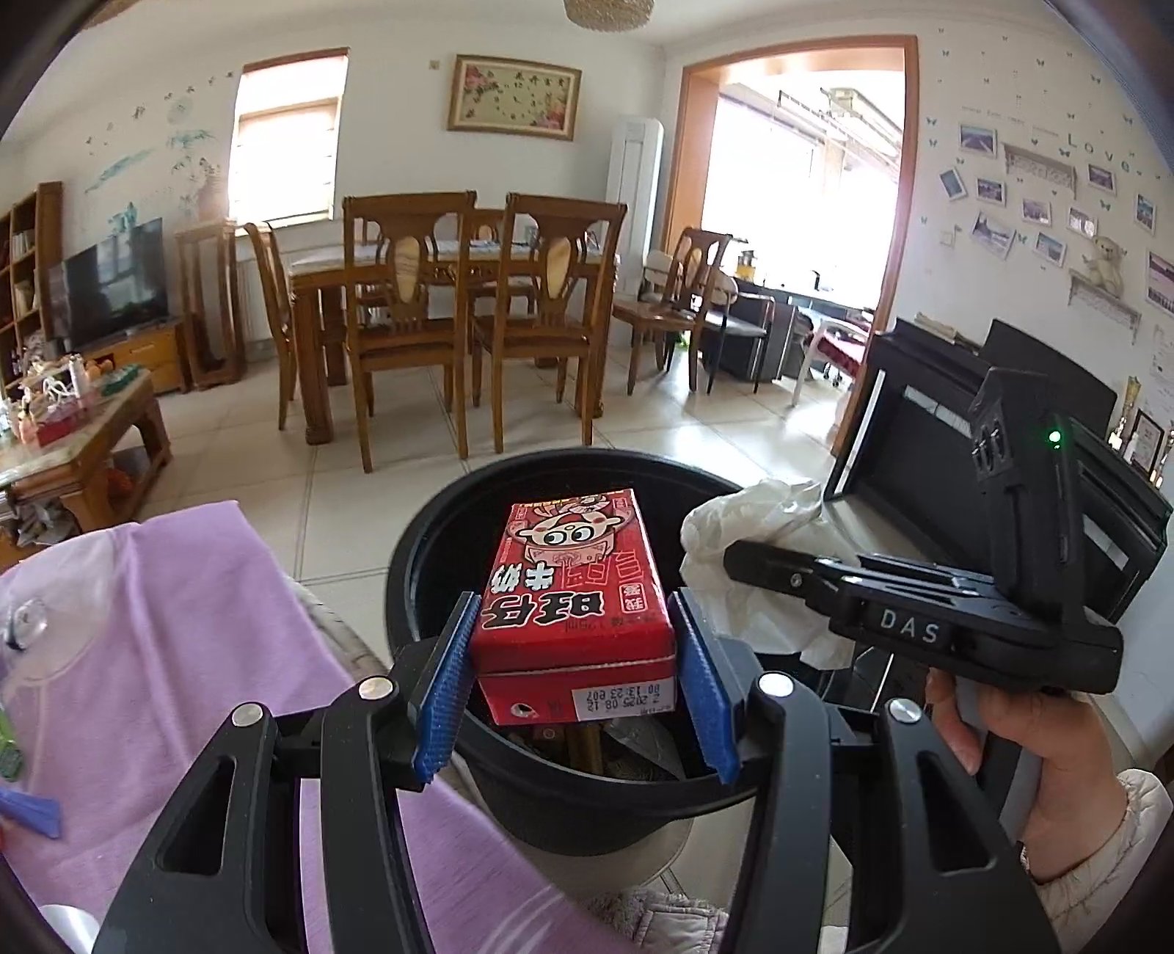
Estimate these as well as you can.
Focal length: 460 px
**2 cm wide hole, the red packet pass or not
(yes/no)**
no

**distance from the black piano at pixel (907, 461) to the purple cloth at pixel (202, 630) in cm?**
About 238.1 cm, straight-line.

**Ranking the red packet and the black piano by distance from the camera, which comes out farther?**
The black piano.

